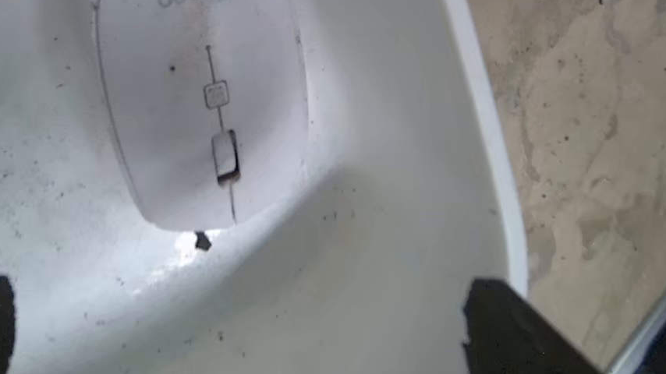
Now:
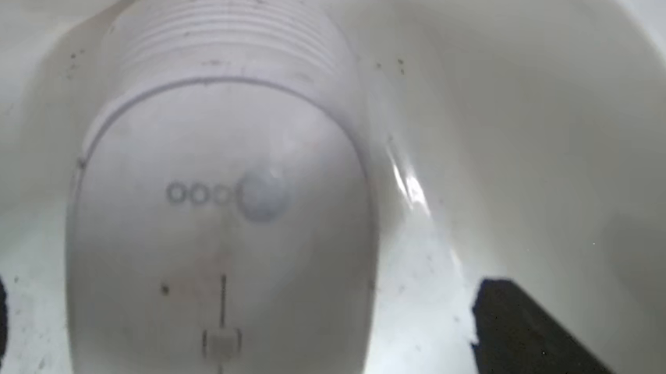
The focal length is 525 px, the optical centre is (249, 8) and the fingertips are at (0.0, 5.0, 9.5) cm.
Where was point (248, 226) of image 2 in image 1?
[215, 7]
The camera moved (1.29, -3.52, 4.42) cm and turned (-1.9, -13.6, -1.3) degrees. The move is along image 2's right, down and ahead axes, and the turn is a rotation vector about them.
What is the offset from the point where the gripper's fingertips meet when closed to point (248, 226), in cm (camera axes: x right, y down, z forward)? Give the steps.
Match in image 1: (215, 7)
Lens distortion: small
Without the rotation = (215, 7) rotated by (1.9, 13.6, 1.3) degrees = (341, -10)
Shift in y = -10 - 226 = -236 px
Pixels from centre = -10 - 8 = -18 px
Depth = (focal length * move down - pixels from centre * move ahead) / shift = (525 * (-3.52) - (-18) * 4.42) / (-236) = (-1848 - (-79.56)) / (-236) = -1768.44 / (-236) = 7.5 cm
Right of the camera ≈ 0.0 cm
Down from the camera ≈ 2.9 cm
Offset = (right, down, depth) - fingertips = (0.0, 2.9, 7.5) - (0.0, 5.0, 9.5) = (0.0, -2.1, -2.0) cm
Between the fingers? no
